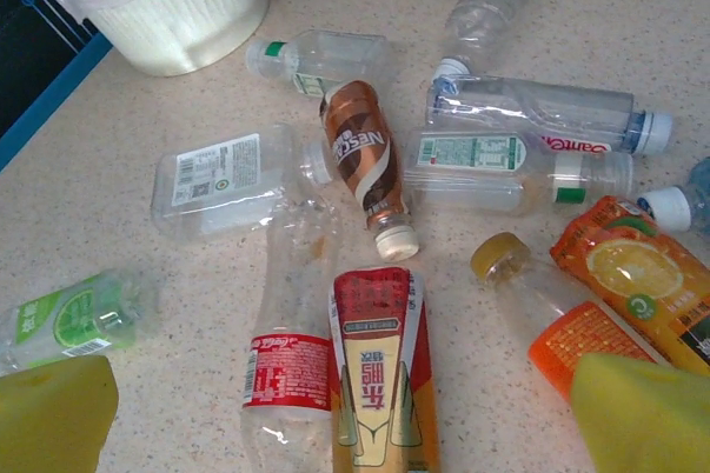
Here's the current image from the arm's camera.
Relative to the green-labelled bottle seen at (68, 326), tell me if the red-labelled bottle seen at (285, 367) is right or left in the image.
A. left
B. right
B
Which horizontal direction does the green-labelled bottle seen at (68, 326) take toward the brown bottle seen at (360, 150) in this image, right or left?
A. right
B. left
A
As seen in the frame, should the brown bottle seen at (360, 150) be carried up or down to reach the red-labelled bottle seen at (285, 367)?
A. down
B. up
A
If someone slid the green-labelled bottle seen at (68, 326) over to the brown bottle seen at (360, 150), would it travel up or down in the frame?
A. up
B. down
A
